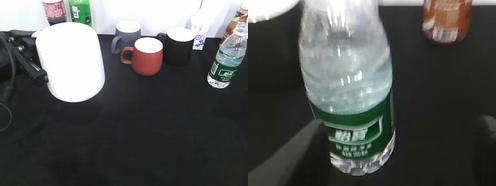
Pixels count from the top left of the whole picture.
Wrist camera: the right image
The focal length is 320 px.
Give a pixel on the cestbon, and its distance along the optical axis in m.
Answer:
[346,71], 0.167 m

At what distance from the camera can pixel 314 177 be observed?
107 millimetres

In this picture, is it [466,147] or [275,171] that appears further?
[466,147]

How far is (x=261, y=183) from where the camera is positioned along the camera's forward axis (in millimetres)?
83

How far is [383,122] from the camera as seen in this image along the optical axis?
0.195 m

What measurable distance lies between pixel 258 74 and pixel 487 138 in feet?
0.783

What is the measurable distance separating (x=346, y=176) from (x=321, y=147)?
0.413 feet

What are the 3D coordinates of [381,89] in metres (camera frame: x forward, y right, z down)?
(0.177, 0.005, -0.002)

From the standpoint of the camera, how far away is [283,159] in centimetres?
9.4

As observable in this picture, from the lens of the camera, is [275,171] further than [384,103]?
No

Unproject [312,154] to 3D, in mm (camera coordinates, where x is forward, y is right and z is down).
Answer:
(104, -18, 19)

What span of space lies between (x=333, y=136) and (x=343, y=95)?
33 mm

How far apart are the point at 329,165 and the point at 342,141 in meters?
0.071

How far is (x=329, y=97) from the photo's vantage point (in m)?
0.172

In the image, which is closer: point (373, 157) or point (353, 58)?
point (353, 58)

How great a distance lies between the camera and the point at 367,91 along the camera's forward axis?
0.567ft

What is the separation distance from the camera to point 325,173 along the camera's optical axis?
118mm

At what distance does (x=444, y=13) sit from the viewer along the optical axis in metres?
0.333
